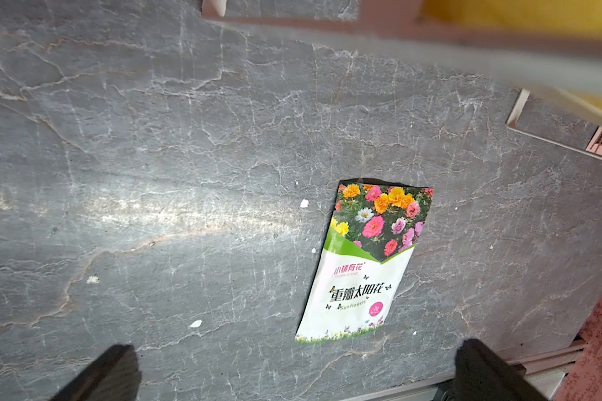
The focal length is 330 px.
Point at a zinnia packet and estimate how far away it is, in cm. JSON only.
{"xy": [376, 228], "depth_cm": 27.9}
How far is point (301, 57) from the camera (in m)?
0.206
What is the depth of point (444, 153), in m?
0.290
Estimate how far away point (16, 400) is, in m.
0.212
